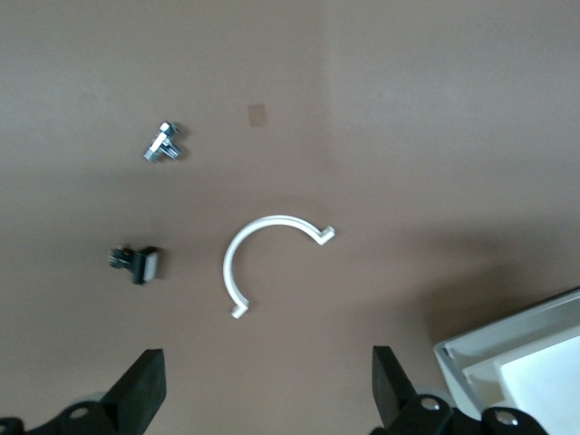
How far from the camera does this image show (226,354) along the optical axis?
1.869ft

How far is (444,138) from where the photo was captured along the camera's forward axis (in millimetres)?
497

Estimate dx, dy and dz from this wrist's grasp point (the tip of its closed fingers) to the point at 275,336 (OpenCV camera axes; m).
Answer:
(-0.017, 0.123, 0.401)

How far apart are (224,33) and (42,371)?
0.591 m

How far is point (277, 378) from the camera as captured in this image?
58.5 cm

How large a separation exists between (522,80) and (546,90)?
0.038 metres

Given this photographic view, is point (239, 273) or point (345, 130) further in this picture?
point (239, 273)

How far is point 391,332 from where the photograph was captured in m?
0.572

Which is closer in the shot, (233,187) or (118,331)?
(233,187)

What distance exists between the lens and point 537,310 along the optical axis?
0.554 metres

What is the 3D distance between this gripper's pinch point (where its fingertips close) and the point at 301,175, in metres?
0.363

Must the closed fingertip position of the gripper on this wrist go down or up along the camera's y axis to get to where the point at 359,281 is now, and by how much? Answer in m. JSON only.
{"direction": "down", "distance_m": 0.031}

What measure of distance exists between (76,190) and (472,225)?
0.584 metres

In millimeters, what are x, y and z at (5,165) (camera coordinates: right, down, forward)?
(-399, -78, 484)

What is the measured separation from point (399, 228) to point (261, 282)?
224mm

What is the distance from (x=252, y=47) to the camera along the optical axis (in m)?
0.459

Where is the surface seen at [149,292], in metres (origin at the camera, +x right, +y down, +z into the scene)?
(-0.221, 0.109, 0.538)

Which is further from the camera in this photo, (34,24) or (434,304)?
(434,304)

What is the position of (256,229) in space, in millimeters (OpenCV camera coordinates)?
(-53, 12, 520)

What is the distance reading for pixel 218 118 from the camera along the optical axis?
479 millimetres

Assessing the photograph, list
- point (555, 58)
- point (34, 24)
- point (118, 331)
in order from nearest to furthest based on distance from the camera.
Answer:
point (34, 24)
point (555, 58)
point (118, 331)

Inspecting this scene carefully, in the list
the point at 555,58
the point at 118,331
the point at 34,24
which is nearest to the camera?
the point at 34,24

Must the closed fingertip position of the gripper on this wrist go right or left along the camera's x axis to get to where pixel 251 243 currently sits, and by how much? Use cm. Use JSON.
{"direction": "left", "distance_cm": 5.1}

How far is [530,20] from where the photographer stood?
46.4 cm

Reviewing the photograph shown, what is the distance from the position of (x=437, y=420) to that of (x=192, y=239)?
1.525 ft

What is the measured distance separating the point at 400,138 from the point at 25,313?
24.52 inches

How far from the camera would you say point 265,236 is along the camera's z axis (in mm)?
523
